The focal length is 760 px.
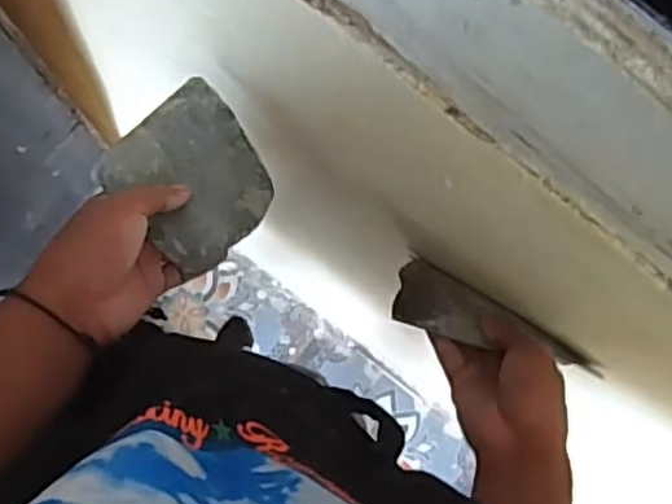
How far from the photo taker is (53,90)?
0.785 metres

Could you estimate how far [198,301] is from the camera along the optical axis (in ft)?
4.420

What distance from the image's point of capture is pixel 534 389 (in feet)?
1.627

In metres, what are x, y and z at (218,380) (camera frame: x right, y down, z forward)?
(-0.063, 0.069, 0.406)

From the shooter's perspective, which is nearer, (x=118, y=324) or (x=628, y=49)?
(x=628, y=49)

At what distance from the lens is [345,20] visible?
344mm

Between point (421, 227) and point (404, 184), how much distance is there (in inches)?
2.75

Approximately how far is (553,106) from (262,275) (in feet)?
3.627

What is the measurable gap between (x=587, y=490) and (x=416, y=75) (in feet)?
4.251

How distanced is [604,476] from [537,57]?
1302mm

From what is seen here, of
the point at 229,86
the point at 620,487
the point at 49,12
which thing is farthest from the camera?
the point at 620,487

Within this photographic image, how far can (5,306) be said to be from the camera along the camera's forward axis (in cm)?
38.9

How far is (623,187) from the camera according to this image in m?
0.295

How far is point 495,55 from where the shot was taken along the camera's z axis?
0.898 ft

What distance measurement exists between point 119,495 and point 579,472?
1.352 meters

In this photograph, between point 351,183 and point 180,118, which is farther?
point 351,183

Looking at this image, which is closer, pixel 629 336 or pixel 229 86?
pixel 629 336

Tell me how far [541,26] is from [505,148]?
11.2cm

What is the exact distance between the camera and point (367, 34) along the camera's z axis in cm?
34.0

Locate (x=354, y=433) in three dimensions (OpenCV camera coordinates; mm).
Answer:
(11, 108, 452)

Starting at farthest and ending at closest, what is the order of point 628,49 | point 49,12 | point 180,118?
point 49,12 > point 180,118 > point 628,49

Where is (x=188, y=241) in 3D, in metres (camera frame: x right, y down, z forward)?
(-0.092, -0.006, 0.471)

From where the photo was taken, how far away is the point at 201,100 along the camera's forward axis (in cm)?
49.8
